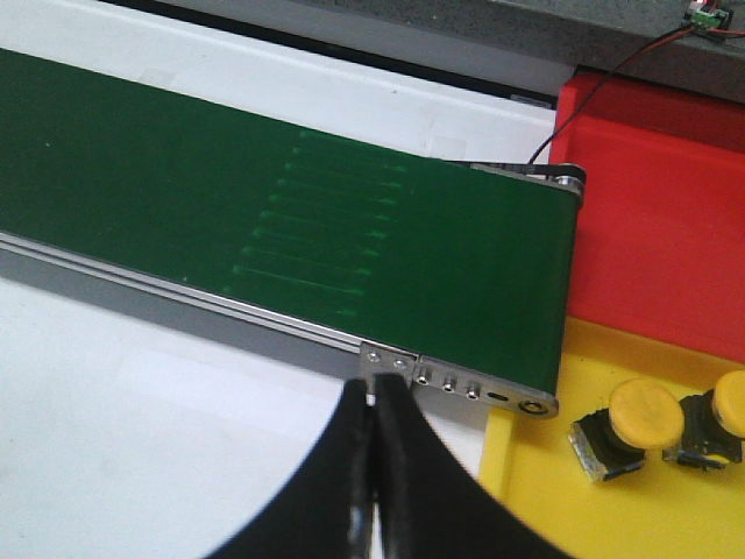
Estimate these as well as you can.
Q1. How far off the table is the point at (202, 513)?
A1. Approximately 0.0 cm

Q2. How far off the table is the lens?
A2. Approximately 36.5 cm

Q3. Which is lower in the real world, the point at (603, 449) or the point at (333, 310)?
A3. The point at (603, 449)

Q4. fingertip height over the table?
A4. Approximately 25.0 cm

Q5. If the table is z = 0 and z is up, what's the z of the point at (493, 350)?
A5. Approximately 6.9 cm

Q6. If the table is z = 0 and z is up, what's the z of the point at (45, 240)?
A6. Approximately 7.1 cm

